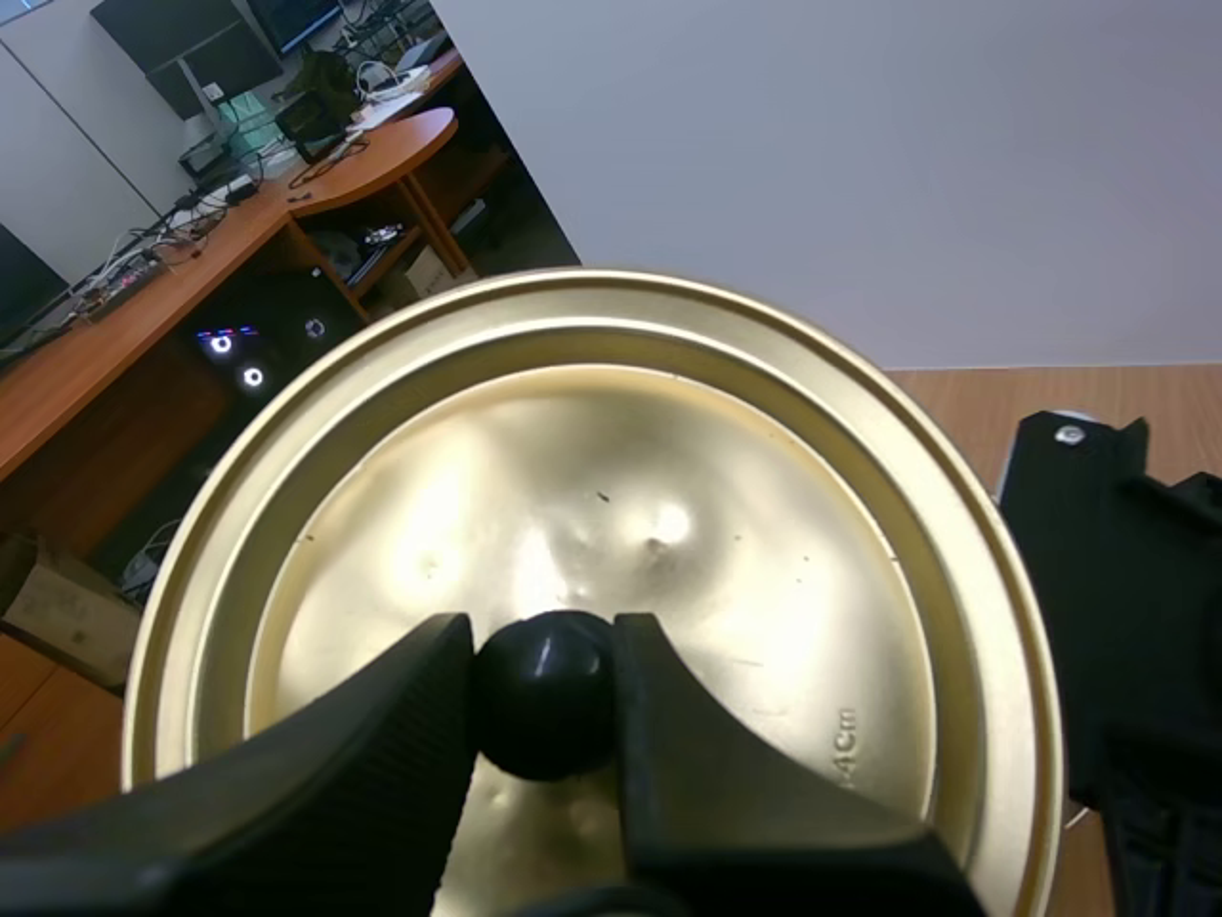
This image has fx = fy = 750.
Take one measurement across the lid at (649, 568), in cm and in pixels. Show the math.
Real size ≈ 15.3 cm
Edge pixels: (197, 501), (1040, 626)
Apparent size = √((1040 − 197)² + (626 − 501)²) = 852 px
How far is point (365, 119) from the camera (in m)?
2.28
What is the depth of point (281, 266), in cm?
202.0
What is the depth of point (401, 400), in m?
0.15
